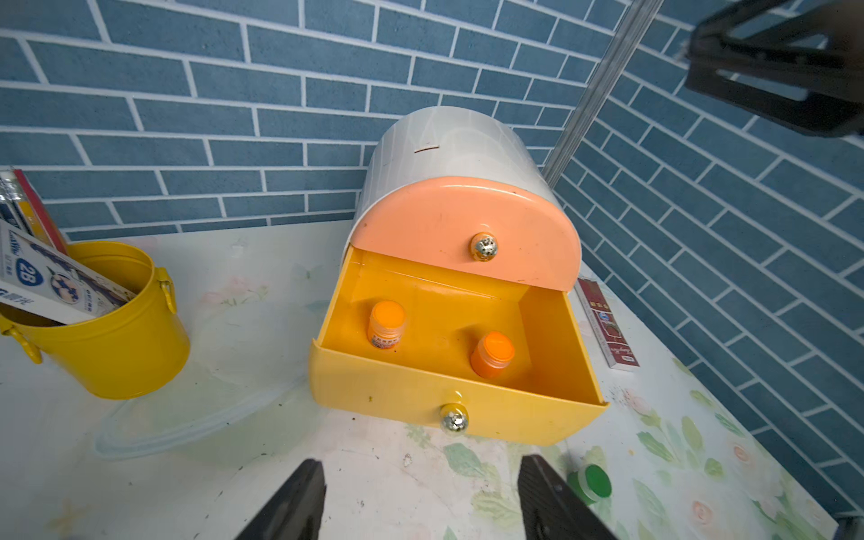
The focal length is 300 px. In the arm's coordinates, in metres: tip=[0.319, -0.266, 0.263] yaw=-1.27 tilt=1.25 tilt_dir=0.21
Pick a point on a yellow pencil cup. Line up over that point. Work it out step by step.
Yellow pencil cup: pixel (118, 336)
Spot straight below the gripper: below the picture
Gap right in the picture: about -0.217 m
Gap up in the picture: about 0.120 m
Picture right, in the arm's axes = (cos(yaw), sin(yaw)) = (cos(-1.27), sin(-1.27)) = (0.296, -0.955)
Picture up, in the arm's axes = (-sin(yaw), cos(yaw)) = (0.955, 0.296)
Move = gap right * picture right + gap up * picture up = -0.217 * (0.296, -0.955) + 0.120 * (0.955, 0.296) = (0.050, 0.243) m
New position = tip + move = (0.319, -0.266) + (0.050, 0.243) = (0.369, -0.023) m
Length of the move = sqrt(0.050^2 + 0.243^2) = 0.248 m
Lined up before moving (within 0.02 m)? 0.248 >= 0.02, so no
